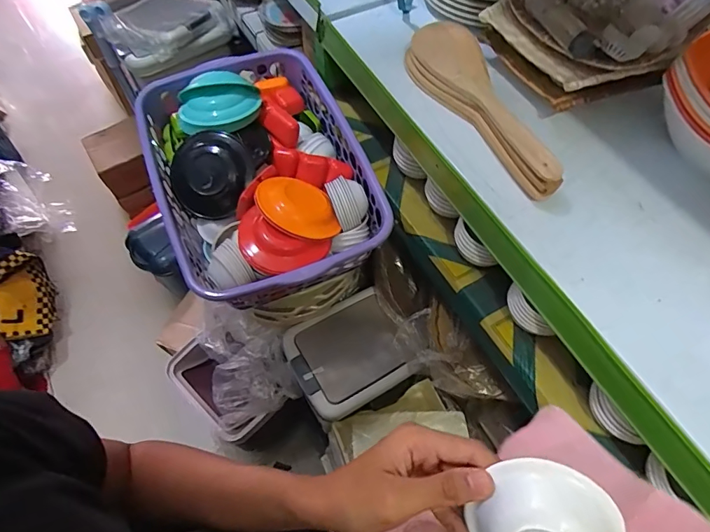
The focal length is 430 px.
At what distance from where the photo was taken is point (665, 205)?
0.551 metres

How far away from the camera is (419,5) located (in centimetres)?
74.1

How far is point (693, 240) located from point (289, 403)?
2.610 ft

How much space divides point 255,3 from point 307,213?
1.839 ft

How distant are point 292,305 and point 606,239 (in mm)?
490

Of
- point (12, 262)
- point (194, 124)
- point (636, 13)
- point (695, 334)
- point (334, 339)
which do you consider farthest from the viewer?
point (12, 262)

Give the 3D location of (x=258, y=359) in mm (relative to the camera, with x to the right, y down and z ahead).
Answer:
(-186, 179, 824)

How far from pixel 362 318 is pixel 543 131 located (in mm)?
454

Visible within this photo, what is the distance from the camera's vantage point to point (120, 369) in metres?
1.601

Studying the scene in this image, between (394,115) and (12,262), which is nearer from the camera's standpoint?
(394,115)

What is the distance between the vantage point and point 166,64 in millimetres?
914

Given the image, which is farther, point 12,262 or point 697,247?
point 12,262

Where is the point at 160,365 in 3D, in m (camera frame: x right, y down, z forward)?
(-0.730, 0.372, 1.615)

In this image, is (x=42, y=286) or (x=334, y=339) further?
(x=42, y=286)

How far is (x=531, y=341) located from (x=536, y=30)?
16.36 inches

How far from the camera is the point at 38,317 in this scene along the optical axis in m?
1.343

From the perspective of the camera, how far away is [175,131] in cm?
75.2

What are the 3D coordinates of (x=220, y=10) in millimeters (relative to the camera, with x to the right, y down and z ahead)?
(-302, -577, 969)

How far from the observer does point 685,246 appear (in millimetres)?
513

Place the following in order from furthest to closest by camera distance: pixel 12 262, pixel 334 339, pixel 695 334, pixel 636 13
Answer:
pixel 12 262, pixel 334 339, pixel 636 13, pixel 695 334

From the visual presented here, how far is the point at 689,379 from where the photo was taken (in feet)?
1.419

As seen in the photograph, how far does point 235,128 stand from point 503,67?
1.422 ft

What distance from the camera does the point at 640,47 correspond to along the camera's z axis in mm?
502
